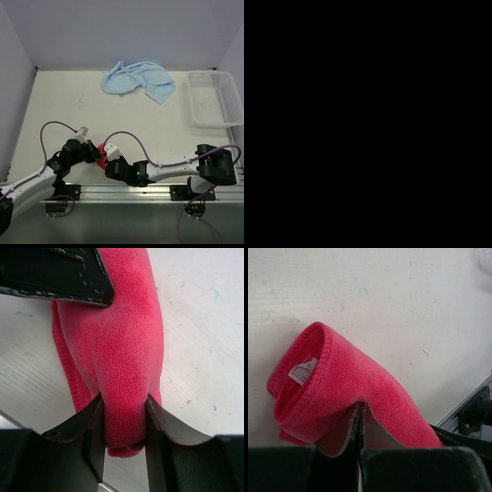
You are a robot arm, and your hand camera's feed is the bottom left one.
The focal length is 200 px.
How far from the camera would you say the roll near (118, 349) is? That's 0.122 m.
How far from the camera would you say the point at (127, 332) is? That's 0.126 m.
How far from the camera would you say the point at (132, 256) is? That's 0.145 m.
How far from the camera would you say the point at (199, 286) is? That's 0.213 m.
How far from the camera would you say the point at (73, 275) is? That's 0.113 m.
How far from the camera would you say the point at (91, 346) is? That's 0.130 m.
